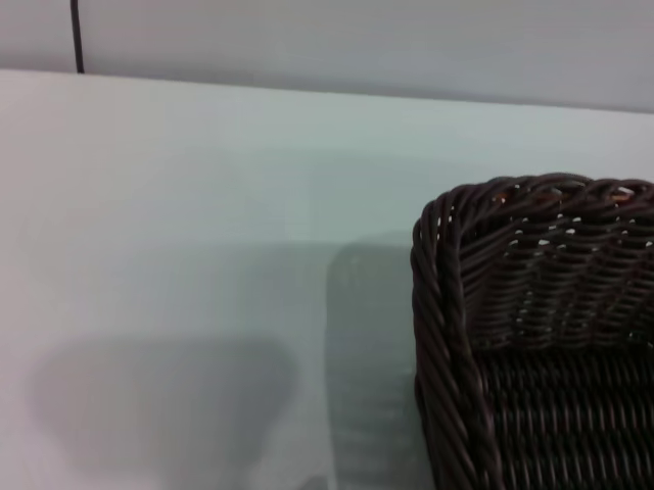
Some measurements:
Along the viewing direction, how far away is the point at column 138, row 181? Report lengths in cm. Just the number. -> 32.3
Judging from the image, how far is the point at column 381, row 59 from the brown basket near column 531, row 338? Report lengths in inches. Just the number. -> 8.0
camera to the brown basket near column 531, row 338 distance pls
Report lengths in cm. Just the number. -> 29.9
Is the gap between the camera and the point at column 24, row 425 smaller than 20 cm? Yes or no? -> no
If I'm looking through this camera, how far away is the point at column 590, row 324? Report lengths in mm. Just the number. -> 304
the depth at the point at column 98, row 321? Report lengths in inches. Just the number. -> 10.8
